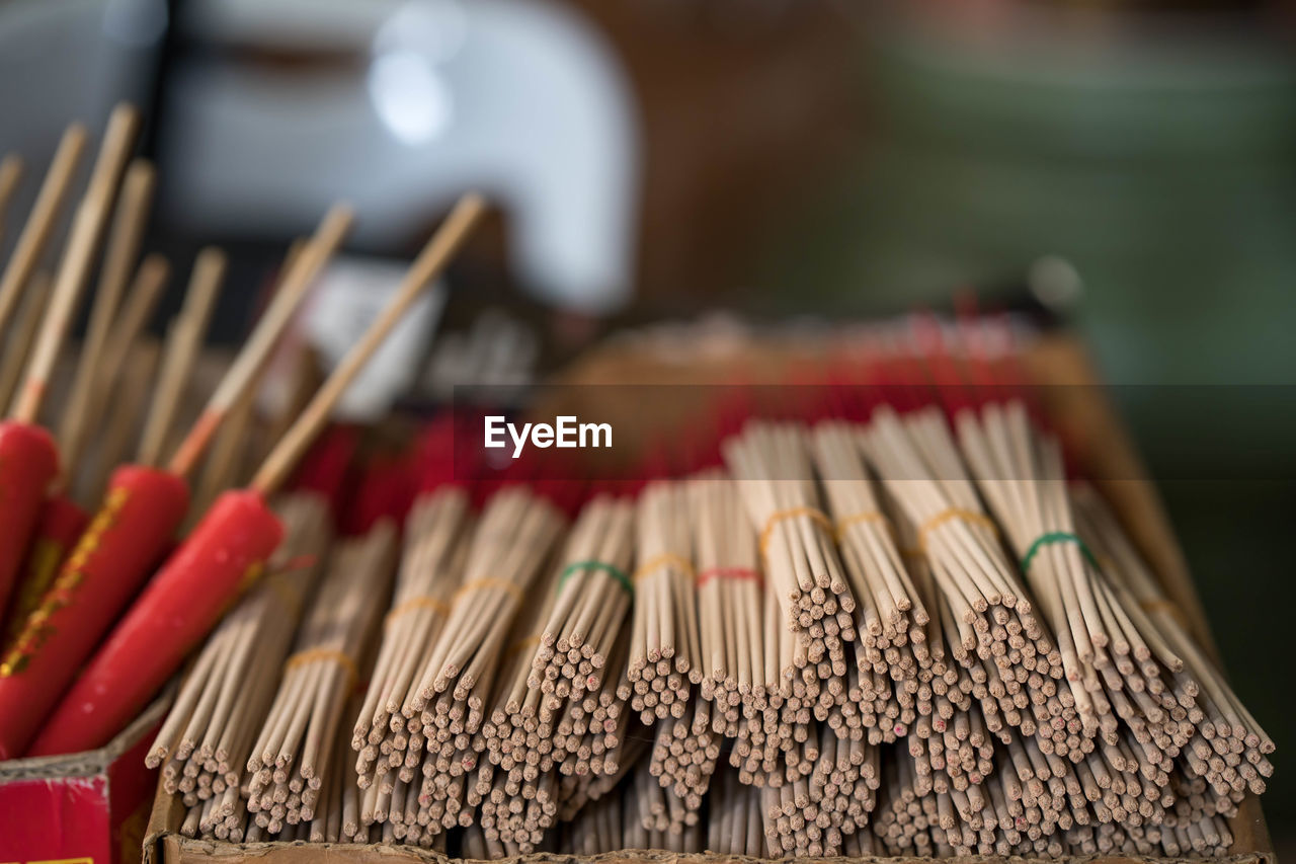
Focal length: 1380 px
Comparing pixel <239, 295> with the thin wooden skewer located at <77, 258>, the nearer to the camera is the thin wooden skewer located at <77, 258>.
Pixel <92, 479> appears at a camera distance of 13.2 in.
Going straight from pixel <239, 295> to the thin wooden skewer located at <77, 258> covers 3.5 in.
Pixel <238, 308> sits 15.5 in from the camera.
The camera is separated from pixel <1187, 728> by 9.8 in.
